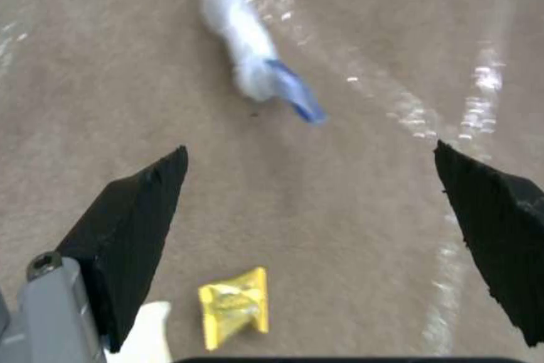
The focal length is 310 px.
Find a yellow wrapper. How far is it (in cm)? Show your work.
Location: (234, 306)
Edge pixels: (202, 319), (267, 298)
Span in pixels = sqrt((267 - 202)**2 + (319 - 298)**2) = 68 px
Physical span ~ 7.5 cm
Depth = focal length * physical span / span in pixels = 310 * 7.5 / 68 = 34.2 cm
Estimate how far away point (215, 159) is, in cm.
38.2
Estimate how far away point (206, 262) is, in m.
0.363
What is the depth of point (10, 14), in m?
0.340
